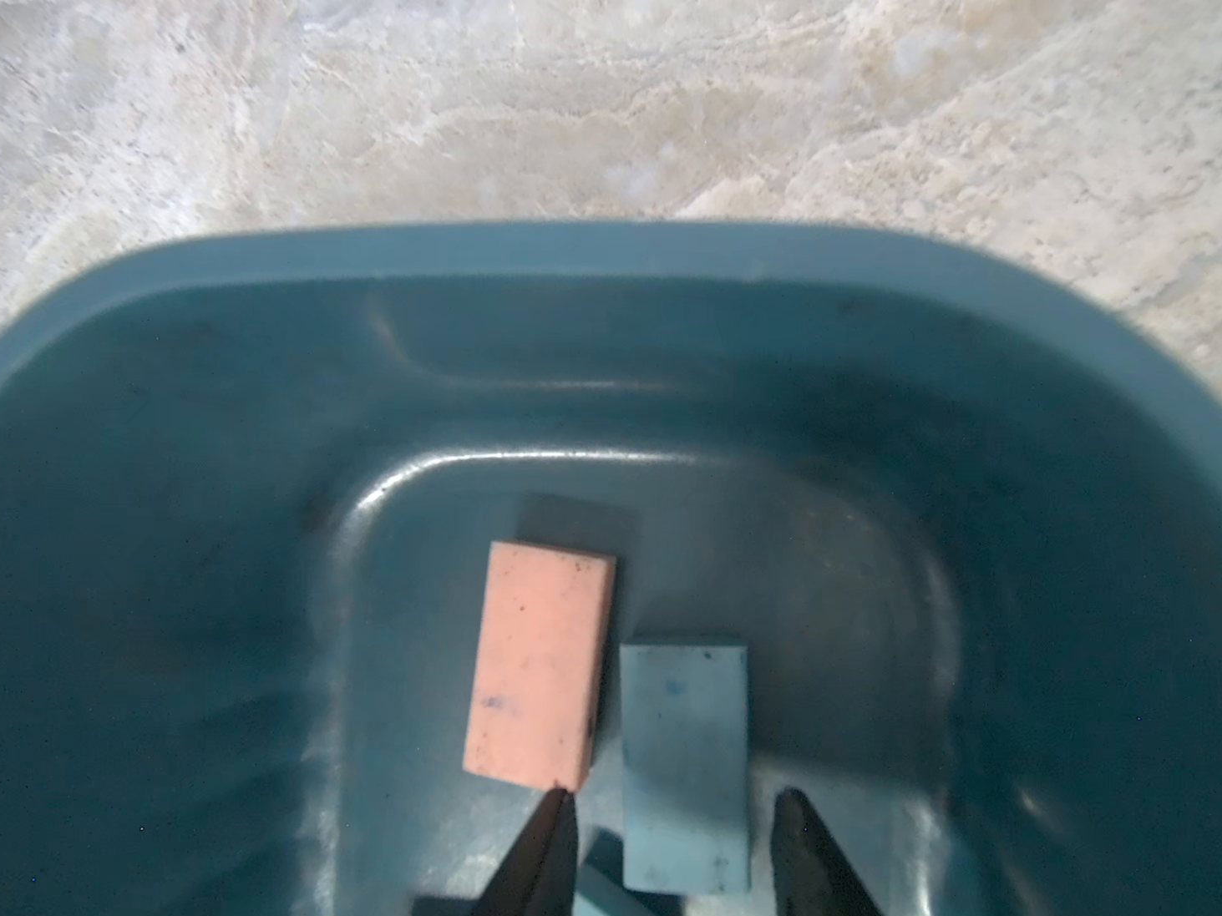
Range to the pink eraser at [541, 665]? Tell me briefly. 11.3 centimetres, roughly.
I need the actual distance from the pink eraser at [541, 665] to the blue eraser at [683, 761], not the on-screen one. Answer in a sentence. I'd say 3.3 centimetres.
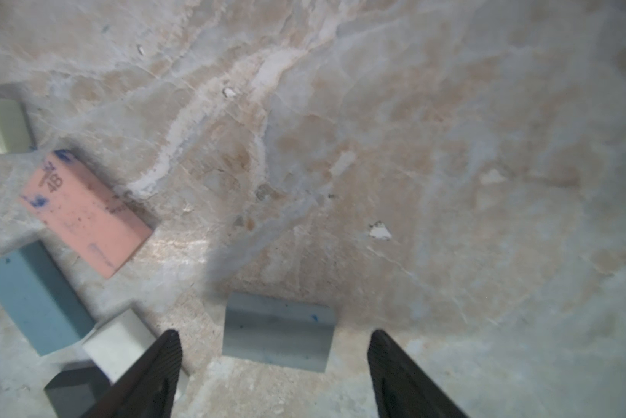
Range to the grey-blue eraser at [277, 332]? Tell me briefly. 10.4 centimetres, roughly.
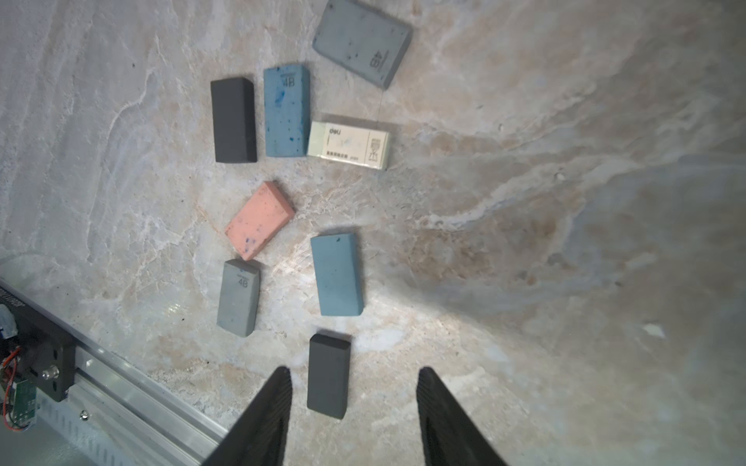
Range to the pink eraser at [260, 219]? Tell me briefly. 16.0 centimetres, roughly.
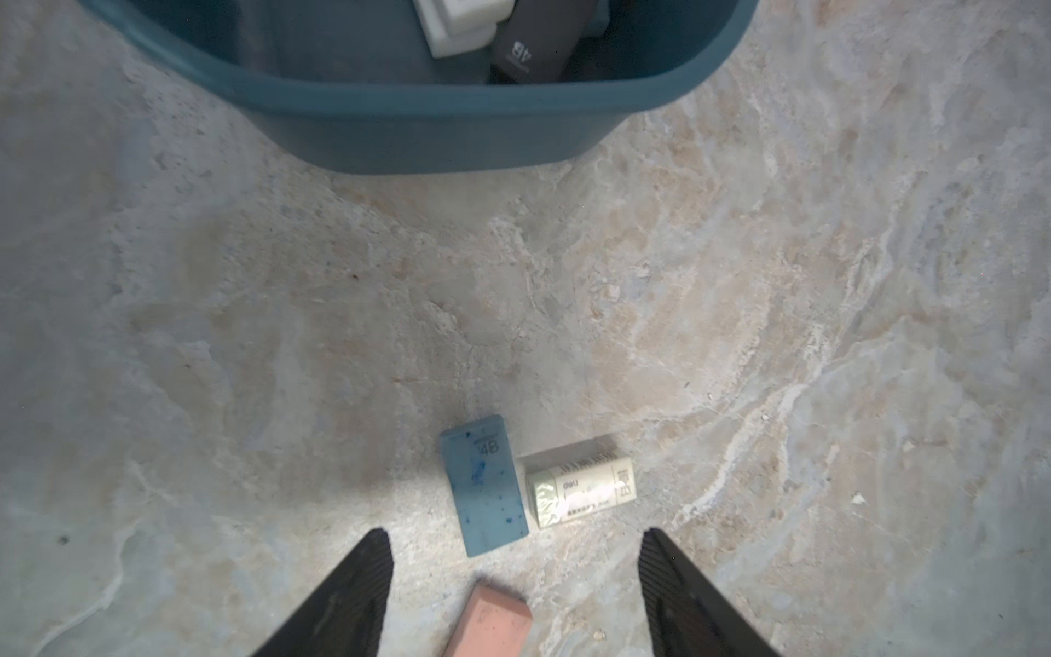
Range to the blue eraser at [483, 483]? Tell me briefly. 13.8 centimetres, roughly.
